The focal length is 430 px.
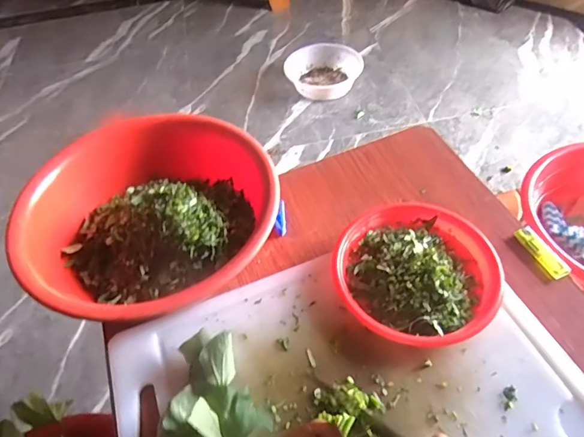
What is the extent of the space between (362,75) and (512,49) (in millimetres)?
771

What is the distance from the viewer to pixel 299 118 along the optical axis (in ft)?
5.096

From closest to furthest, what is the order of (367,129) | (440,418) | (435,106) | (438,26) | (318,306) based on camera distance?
(440,418) → (318,306) → (367,129) → (435,106) → (438,26)

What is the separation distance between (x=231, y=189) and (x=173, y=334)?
23.0 centimetres

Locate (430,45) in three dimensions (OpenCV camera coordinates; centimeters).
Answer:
(59.7, -74.7, 184.0)

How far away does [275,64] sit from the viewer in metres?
1.788

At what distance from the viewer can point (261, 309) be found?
54.0 centimetres

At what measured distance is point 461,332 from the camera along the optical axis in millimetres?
482

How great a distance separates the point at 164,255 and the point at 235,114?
1.168 metres

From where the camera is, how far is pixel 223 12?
2.088m

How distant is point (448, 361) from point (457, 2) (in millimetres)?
2205

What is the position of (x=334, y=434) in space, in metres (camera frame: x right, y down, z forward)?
(0.041, 0.205, 0.404)

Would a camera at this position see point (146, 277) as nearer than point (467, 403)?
No

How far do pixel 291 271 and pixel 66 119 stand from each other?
4.329 ft

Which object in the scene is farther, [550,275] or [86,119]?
[86,119]

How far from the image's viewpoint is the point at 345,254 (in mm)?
575

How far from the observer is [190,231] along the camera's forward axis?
1.738ft

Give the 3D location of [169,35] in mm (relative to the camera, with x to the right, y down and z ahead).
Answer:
(-564, -842, 1960)

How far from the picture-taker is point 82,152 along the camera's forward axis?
24.04 inches

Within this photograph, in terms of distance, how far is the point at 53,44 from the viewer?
1969mm

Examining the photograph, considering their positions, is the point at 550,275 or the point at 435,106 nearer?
the point at 550,275

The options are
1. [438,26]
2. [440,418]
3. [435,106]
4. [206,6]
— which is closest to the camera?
[440,418]

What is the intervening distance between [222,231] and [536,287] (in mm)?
412
